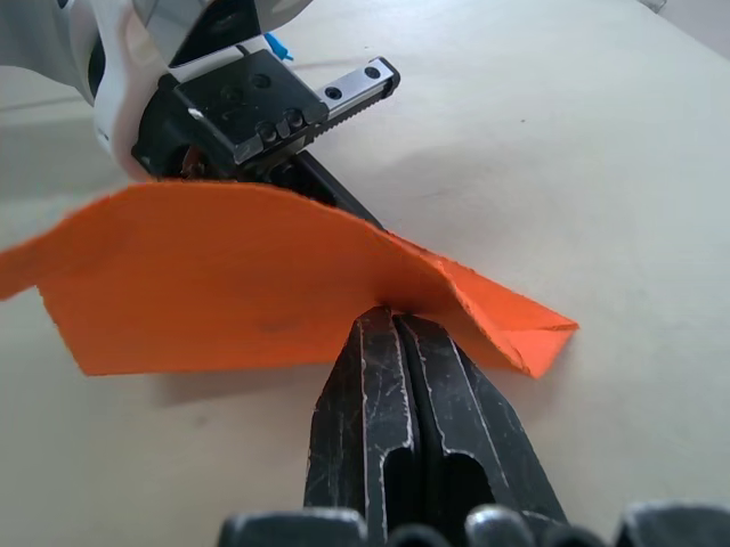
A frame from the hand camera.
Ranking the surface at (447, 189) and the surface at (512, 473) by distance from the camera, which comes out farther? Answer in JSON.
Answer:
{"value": "surface at (447, 189)"}
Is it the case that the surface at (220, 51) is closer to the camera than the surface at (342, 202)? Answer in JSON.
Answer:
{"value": true}
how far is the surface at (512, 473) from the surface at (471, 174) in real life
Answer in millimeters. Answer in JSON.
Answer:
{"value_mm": 179}
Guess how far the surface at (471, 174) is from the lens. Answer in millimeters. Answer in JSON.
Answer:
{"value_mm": 217}
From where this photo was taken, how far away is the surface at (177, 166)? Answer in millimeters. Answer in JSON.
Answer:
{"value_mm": 137}
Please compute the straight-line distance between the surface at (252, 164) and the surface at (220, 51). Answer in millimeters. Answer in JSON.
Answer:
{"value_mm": 33}
